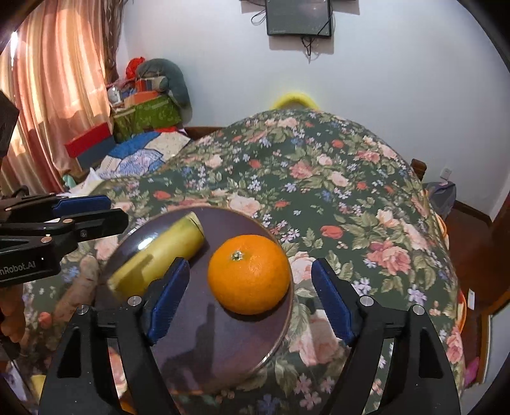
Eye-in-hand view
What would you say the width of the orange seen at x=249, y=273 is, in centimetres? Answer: ~6.1 cm
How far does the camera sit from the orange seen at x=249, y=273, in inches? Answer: ~5.0 in
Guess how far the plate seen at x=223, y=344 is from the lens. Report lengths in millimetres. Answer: ~129 mm
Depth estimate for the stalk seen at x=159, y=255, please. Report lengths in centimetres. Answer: ~16.6 cm
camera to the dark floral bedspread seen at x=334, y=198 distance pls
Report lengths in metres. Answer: ~0.279 m
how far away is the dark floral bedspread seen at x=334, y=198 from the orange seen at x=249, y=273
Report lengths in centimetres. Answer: ~20.8 cm
